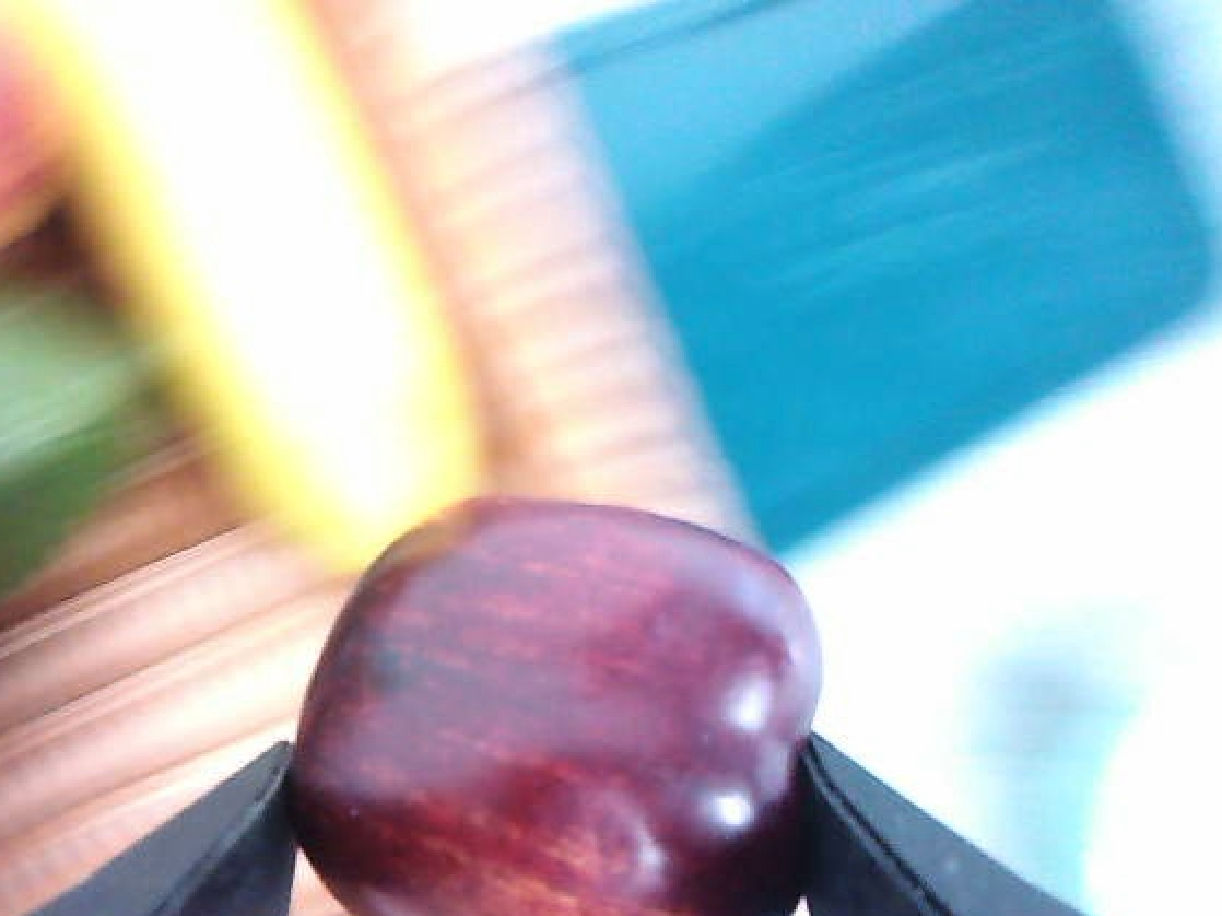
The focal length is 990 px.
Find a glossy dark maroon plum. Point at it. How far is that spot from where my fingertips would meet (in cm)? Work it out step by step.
Where the fingertips would meet: at (557, 764), depth ~ 12.3 cm
Glossy dark maroon plum: at (560, 705), depth ~ 10.3 cm
Ahead = object depth - fingertip depth = 10.3 - 12.3 = -2.0 cm
Right of the fingertips ~ 0.0 cm
Down from the fingertips ~ -1.1 cm
Total distance = sqrt(ahead**2 + right**2 + down**2) = sqrt((-2.0)**2 + 0.0**2 + (-1.1)**2) = 2.3 cm
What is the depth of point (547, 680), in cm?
10.4
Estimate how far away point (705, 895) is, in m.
0.099
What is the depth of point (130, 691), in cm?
22.1
